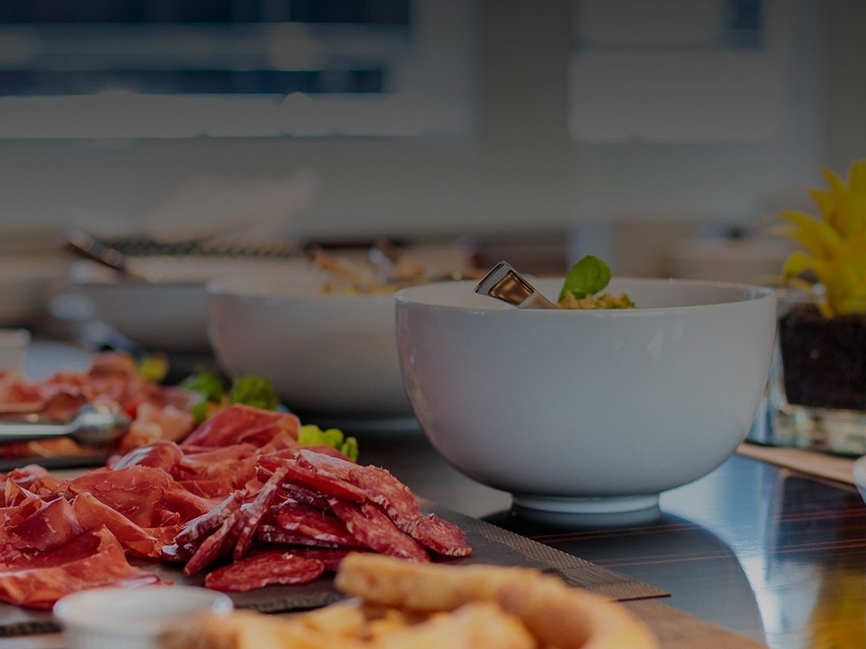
Along its longest axis, how long is the large white ceramic bowl at (588,388), in feet?
Answer: 0.8
Determine the distance from the large white ceramic bowl at (588,388) to the woven placemat at (268,596). Measure in feet.
Answer: 0.9
How far back from the lens is the woven placemat at (268,596), in feet?
Answer: 4.2
